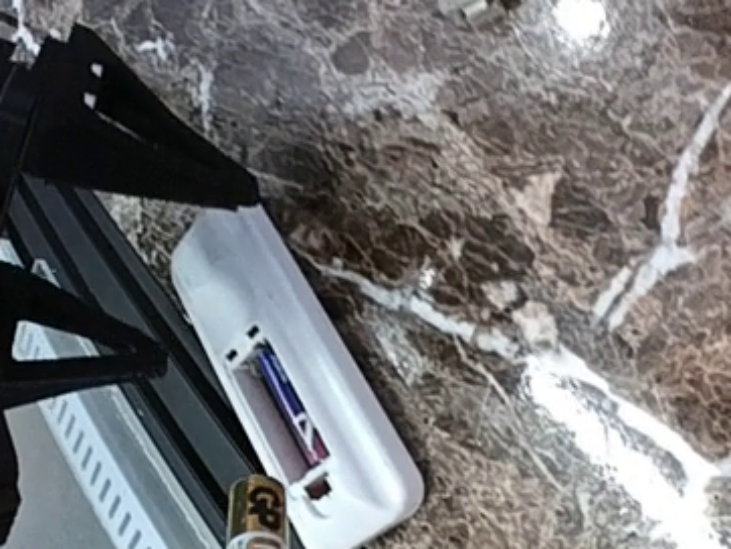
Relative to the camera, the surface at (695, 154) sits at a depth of 162 millimeters.
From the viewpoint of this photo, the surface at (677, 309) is 165 millimeters away.
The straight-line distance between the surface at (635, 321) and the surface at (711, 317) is 21 millimeters.
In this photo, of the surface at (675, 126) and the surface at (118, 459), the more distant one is the surface at (118, 459).
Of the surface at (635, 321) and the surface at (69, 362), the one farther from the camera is the surface at (69, 362).
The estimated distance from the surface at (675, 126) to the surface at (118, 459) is 275 millimeters.
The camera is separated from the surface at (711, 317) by 159 millimeters.
